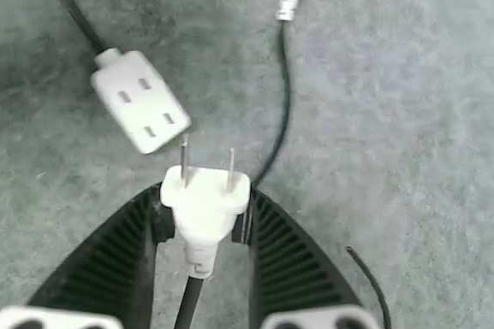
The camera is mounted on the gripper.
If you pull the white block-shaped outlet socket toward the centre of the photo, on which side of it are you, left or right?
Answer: right
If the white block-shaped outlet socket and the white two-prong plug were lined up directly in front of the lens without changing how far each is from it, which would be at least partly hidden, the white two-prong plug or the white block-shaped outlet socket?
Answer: the white block-shaped outlet socket
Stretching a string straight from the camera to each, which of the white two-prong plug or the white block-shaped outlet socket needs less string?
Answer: the white two-prong plug
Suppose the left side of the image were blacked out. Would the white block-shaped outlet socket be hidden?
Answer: yes
